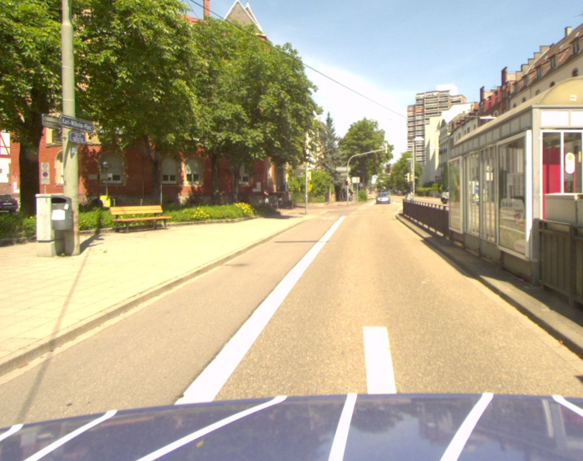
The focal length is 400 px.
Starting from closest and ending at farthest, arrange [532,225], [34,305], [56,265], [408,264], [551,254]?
[551,254]
[532,225]
[34,305]
[408,264]
[56,265]

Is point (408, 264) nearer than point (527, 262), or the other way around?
point (527, 262)

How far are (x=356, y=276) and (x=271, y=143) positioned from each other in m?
16.8

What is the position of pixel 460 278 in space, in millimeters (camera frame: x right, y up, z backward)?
(3168, -885, -7125)

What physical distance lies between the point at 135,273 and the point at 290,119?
14083 mm

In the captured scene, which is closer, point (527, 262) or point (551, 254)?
point (551, 254)

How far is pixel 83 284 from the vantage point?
25.2ft

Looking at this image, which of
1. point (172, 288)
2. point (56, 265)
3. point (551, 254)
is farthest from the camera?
point (56, 265)

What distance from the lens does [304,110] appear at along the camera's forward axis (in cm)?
2256

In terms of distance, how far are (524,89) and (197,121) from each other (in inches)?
1923

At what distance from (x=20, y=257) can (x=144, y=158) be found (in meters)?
27.0

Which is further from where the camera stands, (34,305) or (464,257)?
(464,257)

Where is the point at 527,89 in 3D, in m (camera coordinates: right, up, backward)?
(31.39, 18.57, -47.49)

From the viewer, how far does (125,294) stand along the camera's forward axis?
7006 mm

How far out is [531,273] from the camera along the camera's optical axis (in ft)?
17.2

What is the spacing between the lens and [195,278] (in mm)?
8086

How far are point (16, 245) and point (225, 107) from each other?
1570 centimetres

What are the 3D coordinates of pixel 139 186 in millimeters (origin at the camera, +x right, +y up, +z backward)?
(-12151, 3796, -35457)

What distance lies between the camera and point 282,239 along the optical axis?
14.6 meters

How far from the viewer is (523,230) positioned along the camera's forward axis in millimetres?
5378

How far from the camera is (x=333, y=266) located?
888cm

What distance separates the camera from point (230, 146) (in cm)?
2235

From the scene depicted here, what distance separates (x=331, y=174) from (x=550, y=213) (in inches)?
2116
